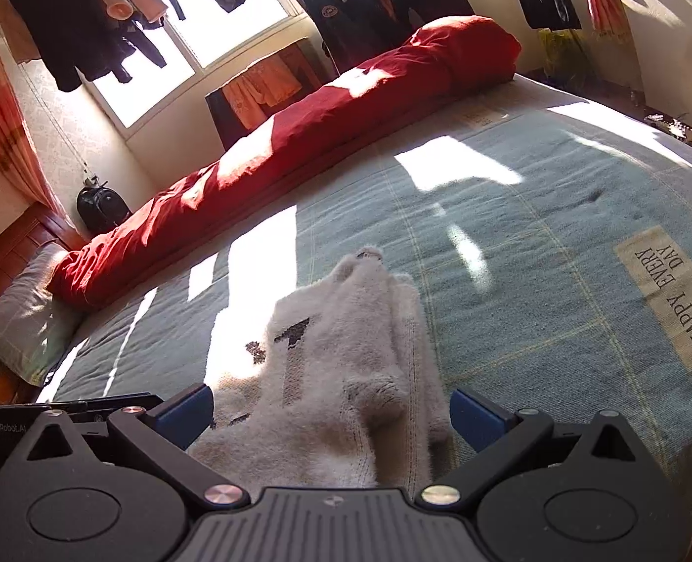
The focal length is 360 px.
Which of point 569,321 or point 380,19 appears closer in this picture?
point 569,321

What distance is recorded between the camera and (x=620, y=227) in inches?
12.52

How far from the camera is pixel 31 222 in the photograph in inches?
51.20

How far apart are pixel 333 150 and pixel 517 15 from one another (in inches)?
81.31

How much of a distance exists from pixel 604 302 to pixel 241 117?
194.3 centimetres

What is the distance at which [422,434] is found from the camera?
23.1 centimetres

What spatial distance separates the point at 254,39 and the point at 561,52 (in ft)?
6.478

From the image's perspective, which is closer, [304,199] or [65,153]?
[304,199]

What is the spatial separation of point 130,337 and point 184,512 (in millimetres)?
879

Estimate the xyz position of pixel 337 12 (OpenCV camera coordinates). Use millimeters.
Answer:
(-26, -1155, 1273)

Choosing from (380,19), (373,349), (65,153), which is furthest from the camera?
(65,153)

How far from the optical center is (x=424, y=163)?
64.8 centimetres

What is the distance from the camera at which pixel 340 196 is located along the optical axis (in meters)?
0.712

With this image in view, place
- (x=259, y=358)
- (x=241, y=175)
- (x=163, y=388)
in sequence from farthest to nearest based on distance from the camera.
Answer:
(x=241, y=175) → (x=163, y=388) → (x=259, y=358)

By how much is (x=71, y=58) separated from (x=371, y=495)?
2.193m

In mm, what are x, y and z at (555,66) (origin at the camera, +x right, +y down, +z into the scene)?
(1314, -1359, 1744)

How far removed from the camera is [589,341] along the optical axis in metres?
0.256

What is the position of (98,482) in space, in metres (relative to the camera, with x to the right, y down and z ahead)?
(-0.045, 0.036, 0.048)

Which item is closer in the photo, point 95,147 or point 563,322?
point 563,322

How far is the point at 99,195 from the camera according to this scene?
1763 millimetres

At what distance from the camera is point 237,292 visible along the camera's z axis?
0.636 m

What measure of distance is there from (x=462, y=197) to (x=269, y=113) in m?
1.585

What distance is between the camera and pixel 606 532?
37 millimetres
